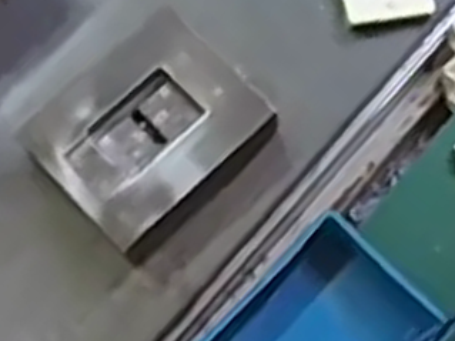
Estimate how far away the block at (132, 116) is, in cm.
43.8
